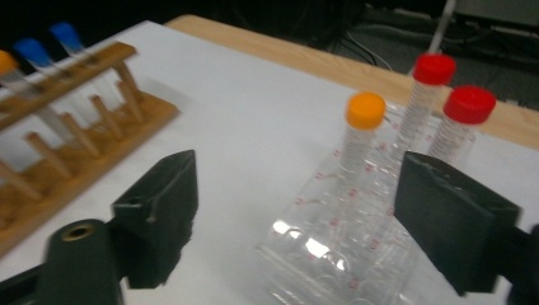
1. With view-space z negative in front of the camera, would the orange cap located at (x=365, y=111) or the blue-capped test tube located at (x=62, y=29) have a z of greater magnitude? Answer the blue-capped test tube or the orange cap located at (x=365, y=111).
the blue-capped test tube
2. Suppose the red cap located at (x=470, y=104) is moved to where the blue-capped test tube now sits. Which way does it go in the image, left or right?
left
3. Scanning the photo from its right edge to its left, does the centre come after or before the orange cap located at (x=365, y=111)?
after
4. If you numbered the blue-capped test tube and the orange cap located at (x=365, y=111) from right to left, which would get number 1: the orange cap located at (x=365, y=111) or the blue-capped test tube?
the orange cap
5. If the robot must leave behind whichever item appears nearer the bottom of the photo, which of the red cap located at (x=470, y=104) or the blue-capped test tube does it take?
the blue-capped test tube
